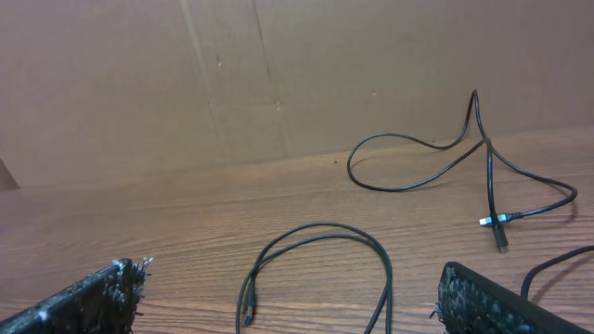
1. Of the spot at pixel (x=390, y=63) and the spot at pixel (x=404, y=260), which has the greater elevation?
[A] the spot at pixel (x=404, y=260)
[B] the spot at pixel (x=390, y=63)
[B]
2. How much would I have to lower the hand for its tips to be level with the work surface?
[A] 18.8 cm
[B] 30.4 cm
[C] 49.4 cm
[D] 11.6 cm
[A]
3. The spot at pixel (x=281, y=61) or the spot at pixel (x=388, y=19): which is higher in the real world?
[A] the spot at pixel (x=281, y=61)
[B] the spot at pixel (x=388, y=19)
[B]
